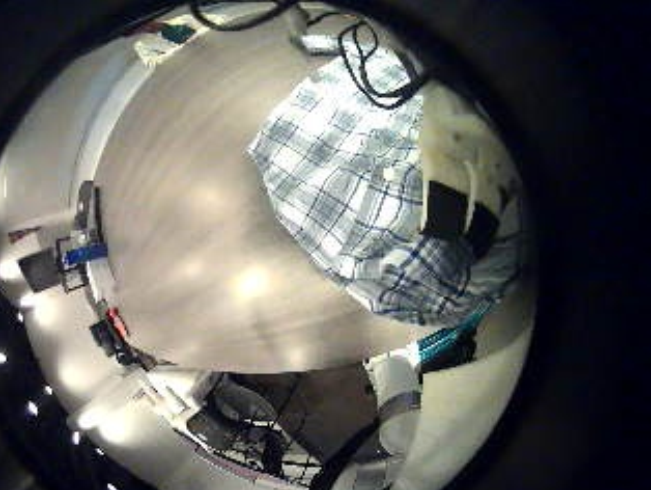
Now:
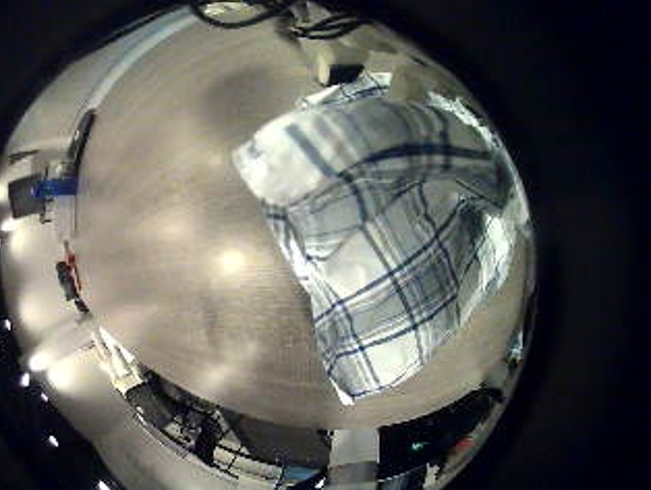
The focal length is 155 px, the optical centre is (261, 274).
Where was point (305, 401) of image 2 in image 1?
[330, 335]
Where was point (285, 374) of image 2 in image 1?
[308, 316]
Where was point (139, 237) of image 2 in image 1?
[196, 266]
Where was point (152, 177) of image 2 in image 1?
[195, 228]
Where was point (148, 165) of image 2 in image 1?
[188, 221]
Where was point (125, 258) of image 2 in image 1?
[184, 285]
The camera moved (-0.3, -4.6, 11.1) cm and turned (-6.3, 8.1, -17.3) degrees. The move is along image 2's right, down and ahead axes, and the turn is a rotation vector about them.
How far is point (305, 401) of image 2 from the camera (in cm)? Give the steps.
In image 1: (330, 335)
Lens distortion: too large to triangulate
Depth by eye: about 13.8 cm
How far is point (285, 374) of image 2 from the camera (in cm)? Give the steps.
In image 1: (308, 316)
Lens distortion: too large to triangulate
Depth by eye: about 13.6 cm
